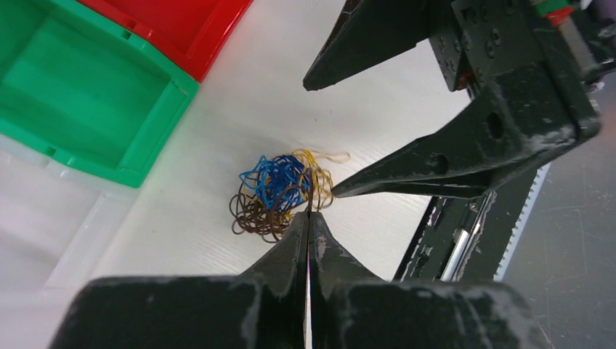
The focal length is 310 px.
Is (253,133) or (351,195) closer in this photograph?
(351,195)

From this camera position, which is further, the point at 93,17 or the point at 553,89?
the point at 93,17

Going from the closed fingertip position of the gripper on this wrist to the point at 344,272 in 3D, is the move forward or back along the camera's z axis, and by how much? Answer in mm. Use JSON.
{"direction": "back", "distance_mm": 72}

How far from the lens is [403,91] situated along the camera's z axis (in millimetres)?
386

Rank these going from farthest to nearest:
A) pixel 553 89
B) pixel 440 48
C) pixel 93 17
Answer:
1. pixel 93 17
2. pixel 440 48
3. pixel 553 89

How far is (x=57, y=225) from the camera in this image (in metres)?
0.31

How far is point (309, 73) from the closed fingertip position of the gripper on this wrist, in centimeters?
8.9

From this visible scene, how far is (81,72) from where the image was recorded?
0.32 meters

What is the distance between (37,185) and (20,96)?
8.9 centimetres

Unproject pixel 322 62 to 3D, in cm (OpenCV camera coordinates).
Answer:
(0.5, -6.4, 17.8)

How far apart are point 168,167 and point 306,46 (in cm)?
20.6

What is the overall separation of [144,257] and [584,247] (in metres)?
0.56

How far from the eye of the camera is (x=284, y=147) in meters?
0.36

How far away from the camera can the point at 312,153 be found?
0.36m

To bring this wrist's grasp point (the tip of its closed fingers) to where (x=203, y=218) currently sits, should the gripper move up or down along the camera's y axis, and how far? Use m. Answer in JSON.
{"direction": "down", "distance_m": 0.028}

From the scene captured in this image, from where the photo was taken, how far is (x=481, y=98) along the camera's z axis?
89 mm

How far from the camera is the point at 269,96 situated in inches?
14.01

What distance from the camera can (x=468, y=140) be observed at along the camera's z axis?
9.9 centimetres

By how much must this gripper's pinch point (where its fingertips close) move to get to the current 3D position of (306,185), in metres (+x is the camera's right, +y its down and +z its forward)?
(-0.005, -0.008, 0.187)

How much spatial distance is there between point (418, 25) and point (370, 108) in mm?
210

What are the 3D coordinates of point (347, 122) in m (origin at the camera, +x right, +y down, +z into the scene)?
(0.041, -0.063, 0.372)

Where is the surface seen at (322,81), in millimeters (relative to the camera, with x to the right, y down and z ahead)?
(6, -58, 194)

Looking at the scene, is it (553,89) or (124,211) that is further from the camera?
(124,211)

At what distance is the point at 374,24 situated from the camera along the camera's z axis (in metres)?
0.16

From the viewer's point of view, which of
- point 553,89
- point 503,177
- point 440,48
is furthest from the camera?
point 440,48

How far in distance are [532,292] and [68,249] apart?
53.1cm

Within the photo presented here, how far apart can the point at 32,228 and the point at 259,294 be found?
1.280 feet
